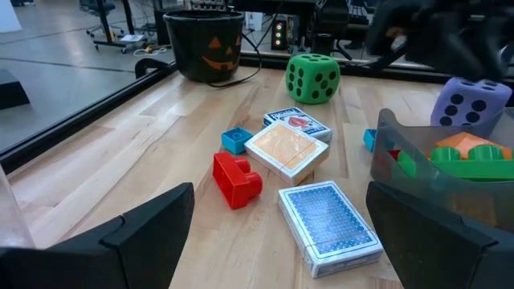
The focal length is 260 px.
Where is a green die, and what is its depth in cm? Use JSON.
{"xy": [313, 68], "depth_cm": 47.7}
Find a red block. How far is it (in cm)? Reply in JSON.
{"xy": [239, 181], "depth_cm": 27.3}
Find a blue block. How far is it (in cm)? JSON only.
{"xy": [234, 136], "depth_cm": 36.3}
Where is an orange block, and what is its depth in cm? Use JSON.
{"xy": [463, 140], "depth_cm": 27.4}
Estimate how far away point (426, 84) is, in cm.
64.3
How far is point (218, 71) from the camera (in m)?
0.59
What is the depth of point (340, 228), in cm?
24.0
